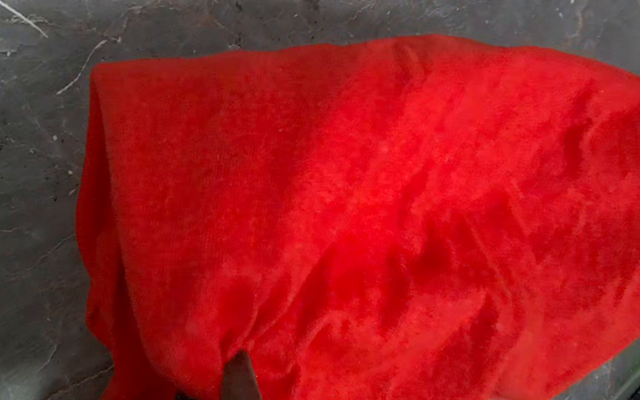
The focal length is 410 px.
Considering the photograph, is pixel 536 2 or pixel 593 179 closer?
pixel 593 179

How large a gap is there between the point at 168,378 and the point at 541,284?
14.4 cm

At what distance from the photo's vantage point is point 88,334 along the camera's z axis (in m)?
0.153

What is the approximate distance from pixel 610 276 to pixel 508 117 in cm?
6.6

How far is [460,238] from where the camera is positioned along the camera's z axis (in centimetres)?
16.3

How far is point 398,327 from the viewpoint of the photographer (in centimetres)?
13.9

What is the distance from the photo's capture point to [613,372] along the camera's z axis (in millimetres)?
429

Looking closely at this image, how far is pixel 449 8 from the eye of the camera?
0.339 meters

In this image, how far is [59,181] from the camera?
147mm

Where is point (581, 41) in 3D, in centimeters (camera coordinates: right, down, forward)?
(25.7, -15.6, 48.6)

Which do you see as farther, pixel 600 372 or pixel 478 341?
pixel 600 372

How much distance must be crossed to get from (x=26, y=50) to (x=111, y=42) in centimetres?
3.6

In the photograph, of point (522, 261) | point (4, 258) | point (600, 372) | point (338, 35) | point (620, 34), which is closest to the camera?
point (4, 258)

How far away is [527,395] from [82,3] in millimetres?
230

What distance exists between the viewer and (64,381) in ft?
0.482

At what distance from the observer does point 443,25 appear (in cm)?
33.2

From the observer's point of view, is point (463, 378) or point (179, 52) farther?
point (179, 52)

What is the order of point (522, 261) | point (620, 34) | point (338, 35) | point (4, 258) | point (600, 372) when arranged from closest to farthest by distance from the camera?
point (4, 258) → point (522, 261) → point (338, 35) → point (600, 372) → point (620, 34)

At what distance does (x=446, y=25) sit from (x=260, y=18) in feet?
0.565

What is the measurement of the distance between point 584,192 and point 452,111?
2.72 inches

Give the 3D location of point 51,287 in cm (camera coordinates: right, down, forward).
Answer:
(-10.3, 3.2, 14.5)

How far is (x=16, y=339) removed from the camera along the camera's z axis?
0.447 ft

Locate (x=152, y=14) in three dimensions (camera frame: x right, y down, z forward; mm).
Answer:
(-80, -84, 178)
